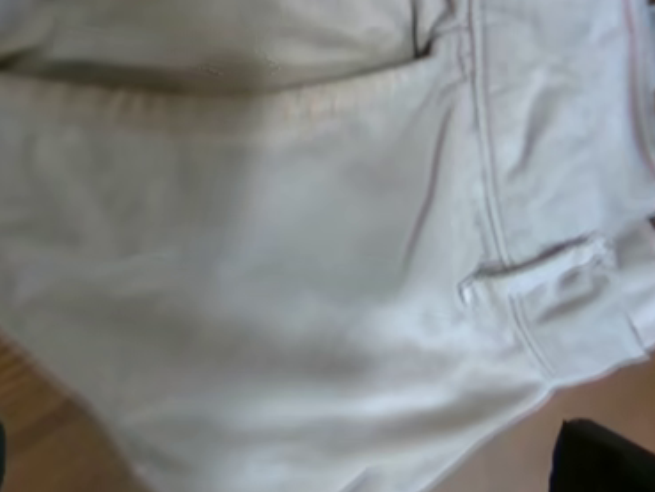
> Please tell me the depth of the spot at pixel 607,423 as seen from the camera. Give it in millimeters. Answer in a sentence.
From where the picture was taken, the spot at pixel 607,423 is about 357 mm away.
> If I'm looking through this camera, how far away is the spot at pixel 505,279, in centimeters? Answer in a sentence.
The camera sees the spot at pixel 505,279 at a depth of 23.4 cm.
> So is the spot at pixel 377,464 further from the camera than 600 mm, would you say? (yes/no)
No
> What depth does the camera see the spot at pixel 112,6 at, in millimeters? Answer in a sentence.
The depth of the spot at pixel 112,6 is 192 mm.
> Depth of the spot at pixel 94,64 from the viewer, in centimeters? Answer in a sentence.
Looking through the camera, the spot at pixel 94,64 is about 19.2 cm away.
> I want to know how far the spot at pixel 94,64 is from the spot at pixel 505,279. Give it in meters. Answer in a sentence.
From the spot at pixel 94,64 to the spot at pixel 505,279 it is 0.173 m.
